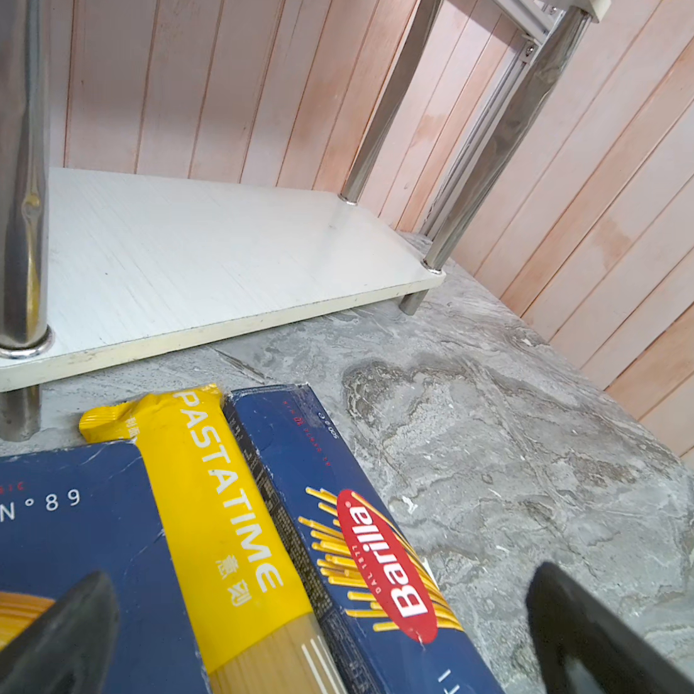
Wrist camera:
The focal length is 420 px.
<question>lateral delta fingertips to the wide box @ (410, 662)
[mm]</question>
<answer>45 millimetres right</answer>
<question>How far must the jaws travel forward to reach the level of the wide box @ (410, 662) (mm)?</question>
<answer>57 millimetres</answer>
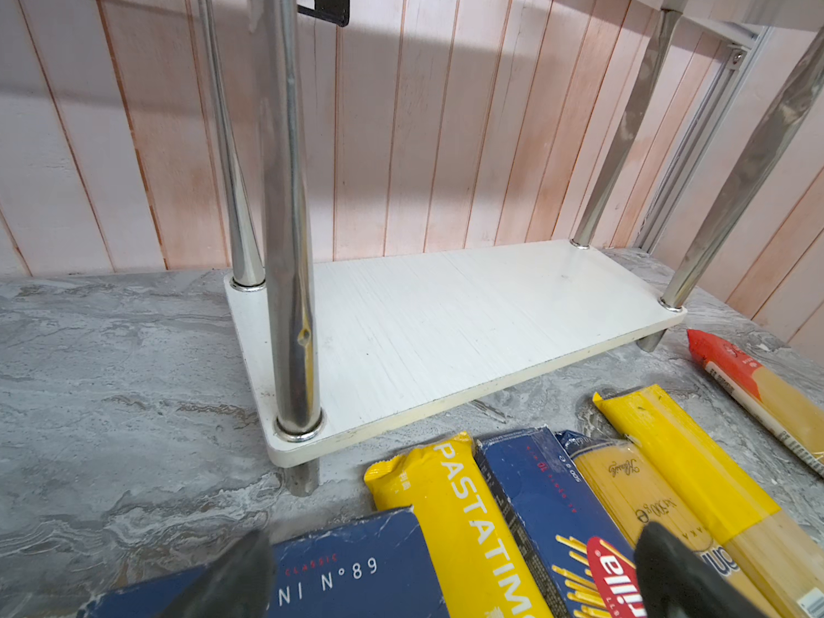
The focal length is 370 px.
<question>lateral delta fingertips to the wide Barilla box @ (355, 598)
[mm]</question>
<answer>44 millimetres left</answer>
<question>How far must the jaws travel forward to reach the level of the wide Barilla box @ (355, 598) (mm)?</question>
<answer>42 millimetres</answer>
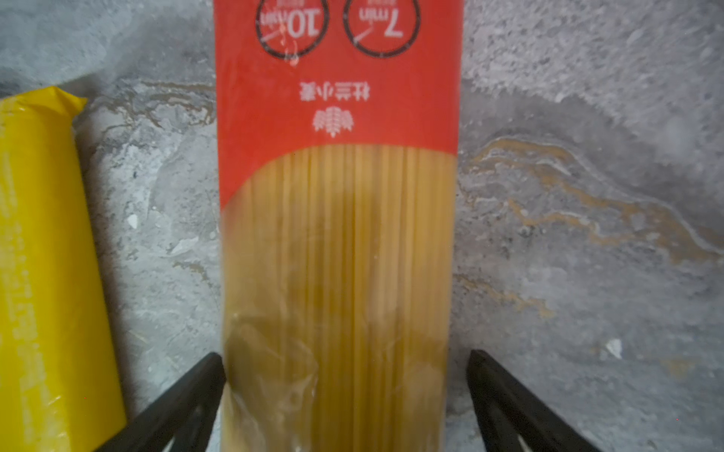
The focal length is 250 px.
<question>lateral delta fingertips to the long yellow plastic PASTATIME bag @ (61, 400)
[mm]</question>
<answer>110 millimetres left</answer>
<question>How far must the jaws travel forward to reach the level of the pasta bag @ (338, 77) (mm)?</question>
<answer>15 millimetres</answer>
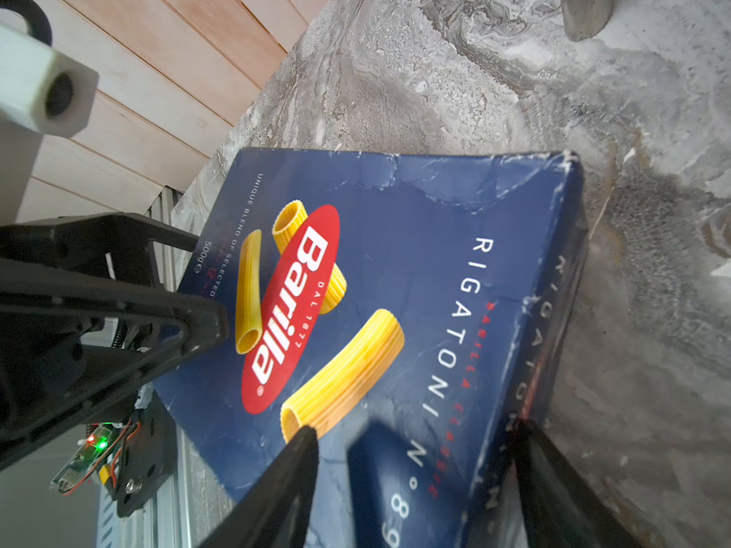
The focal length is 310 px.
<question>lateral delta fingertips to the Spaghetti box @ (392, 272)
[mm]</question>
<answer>5 millimetres left</answer>
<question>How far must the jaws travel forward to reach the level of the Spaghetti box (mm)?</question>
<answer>37 millimetres</answer>
